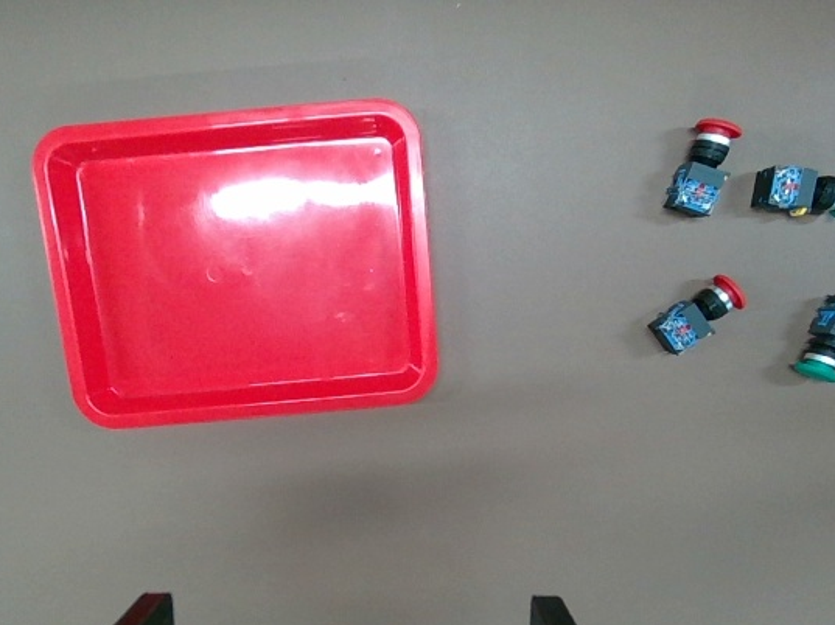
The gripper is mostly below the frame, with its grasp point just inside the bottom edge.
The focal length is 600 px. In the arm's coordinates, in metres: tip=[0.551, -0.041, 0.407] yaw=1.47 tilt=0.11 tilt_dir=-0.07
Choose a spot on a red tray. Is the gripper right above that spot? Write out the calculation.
Red tray: at (240, 252)
Spot straight below the gripper: (379, 358)
Gap right in the image ≈ -0.124 m
Gap up in the image ≈ 0.102 m
Image right, in the arm's axes = (cos(yaw), sin(yaw)) = (cos(1.47), sin(1.47)) = (0.101, 0.995)
Image up, in the arm's axes = (-sin(yaw), cos(yaw)) = (-0.995, 0.101)
Move = gap right × image right + gap up × image up = -0.124 × (0.101, 0.995) + 0.102 × (-0.995, 0.101) = (-0.114, -0.113) m
Goal = tip + move = (0.551, -0.041) + (-0.114, -0.113) = (0.437, -0.154) m
Distance to move = √((-0.114)² + (-0.113)²) = 0.161 m
Lined up (within 0.02 m)? 0.161 ≥ 0.02, so no
